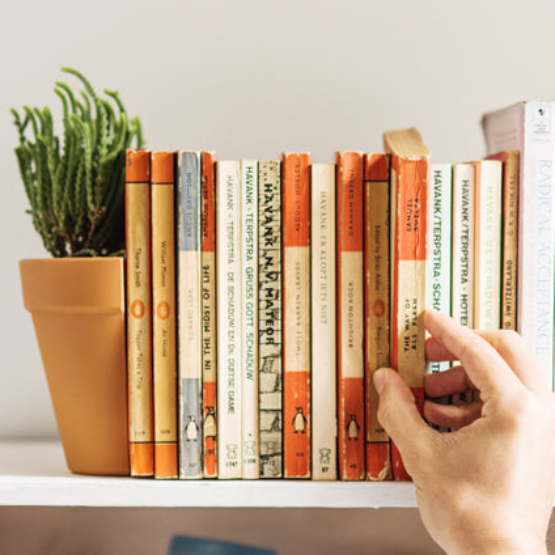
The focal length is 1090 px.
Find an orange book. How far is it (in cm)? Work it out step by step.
Pixel: (409, 263)
Edges: (409, 130), (409, 478)
Span in pixels = 478 - 130 = 348 px
Actual span ≈ 18.6 cm
Depth = focal length * actual span / span in pixels = 1090 * 18.6 / 348 = 58.3 cm
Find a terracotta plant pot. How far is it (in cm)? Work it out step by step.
Pixel: (83, 355)
Edges: (67, 258), (104, 473)
Span in pixels = sqrt((104 - 67)^2 + (473 - 258)^2) = 218 px
Actual span ≈ 12.0 cm
Depth = focal length * actual span / span in pixels = 1090 * 12.0 / 218 = 60.0 cm
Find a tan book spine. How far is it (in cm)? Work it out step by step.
Pixel: (139, 312)
Edges: (136, 149), (142, 474)
Span in pixels = sqrt((142 - 136)^2 + (474 - 149)^2) = 325 px
Actual span ≈ 17.8 cm
Depth = focal length * actual span / span in pixels = 1090 * 17.8 / 325 = 59.7 cm
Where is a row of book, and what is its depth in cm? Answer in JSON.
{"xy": [367, 280], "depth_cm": 59.8}
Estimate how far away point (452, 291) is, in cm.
60.1
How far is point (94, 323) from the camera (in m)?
0.596
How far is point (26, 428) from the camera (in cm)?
74.7
